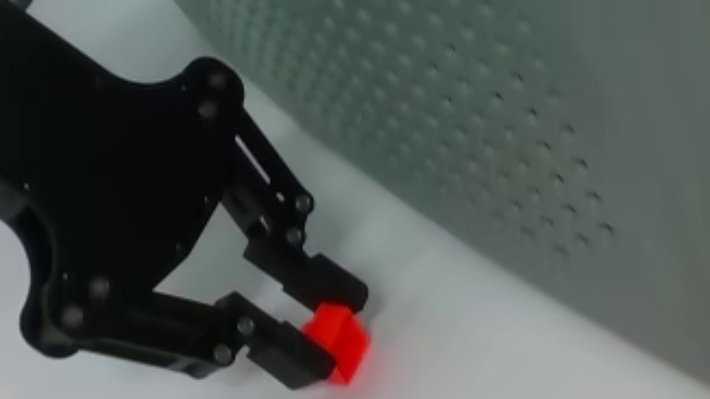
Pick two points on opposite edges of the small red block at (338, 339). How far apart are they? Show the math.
Actual size ≈ 2.1 cm
Opposite edges: (322, 303), (356, 376)
Apparent size = sqrt((356 - 322)^2 + (376 - 303)^2) = 81 px
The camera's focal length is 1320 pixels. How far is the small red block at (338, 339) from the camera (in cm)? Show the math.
Depth = focal length * actual size / apparent size = 1320 * 2.1 / 81 = 34.2 cm
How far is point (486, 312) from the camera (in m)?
0.36
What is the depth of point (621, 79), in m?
0.24
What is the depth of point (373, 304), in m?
0.38
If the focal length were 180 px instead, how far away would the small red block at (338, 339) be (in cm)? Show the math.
Depth = focal length * actual size / apparent size = 180 * 2.1 / 81 = 4.7 cm
